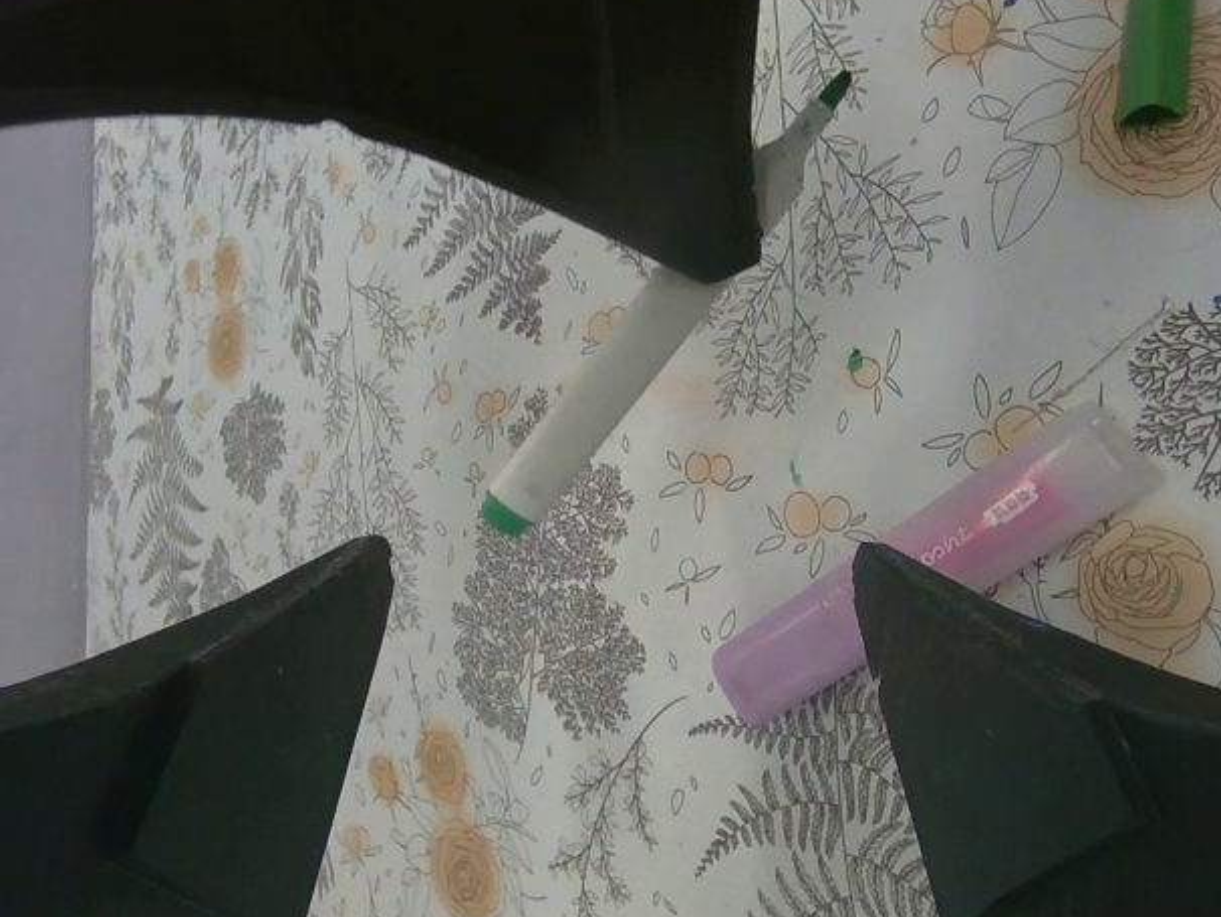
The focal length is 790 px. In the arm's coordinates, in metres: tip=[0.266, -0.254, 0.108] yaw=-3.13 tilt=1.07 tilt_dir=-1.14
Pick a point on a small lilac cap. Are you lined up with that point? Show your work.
Small lilac cap: pixel (802, 645)
Going straight down, the gripper lands at: (813, 541)
Gap right in the picture ≈ 0.005 m
Gap up in the picture ≈ -0.026 m
Picture right, in the arm's axes = (cos(yaw), sin(yaw)) = (cos(-3.13), sin(-3.13)) = (-1.000, -0.012)
Picture up, in the arm's axes = (-sin(yaw), cos(yaw)) = (0.012, -1.000)
Move = gap right · picture right + gap up · picture up = 0.005 · (-1.000, -0.012) + (-0.026) · (0.012, -1.000) = (-0.005, 0.026) m
Target = tip + move = (0.266, -0.254) + (-0.005, 0.026) = (0.261, -0.228) m
Length of the move = √((-0.005)² + 0.026²) = 0.026 m
Lined up (within 0.02 m)? 0.026 ≥ 0.02, so no
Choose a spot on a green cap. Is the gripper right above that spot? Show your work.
Green cap: pixel (1153, 63)
Going straight down, the gripper lands at: (813, 541)
Gap right in the picture ≈ 0.083 m
Gap up in the picture ≈ 0.105 m
Picture right, in the arm's axes = (cos(yaw), sin(yaw)) = (cos(-3.13), sin(-3.13)) = (-1.000, -0.012)
Picture up, in the arm's axes = (-sin(yaw), cos(yaw)) = (0.012, -1.000)
Move = gap right · picture right + gap up · picture up = 0.083 · (-1.000, -0.012) + 0.105 · (0.012, -1.000) = (-0.082, -0.106) m
Target = tip + move = (0.266, -0.254) + (-0.082, -0.106) = (0.184, -0.360) m
Length of the move = √((-0.082)² + (-0.106)²) = 0.134 m
Lined up (within 0.02 m)? 0.134 ≥ 0.02, so no
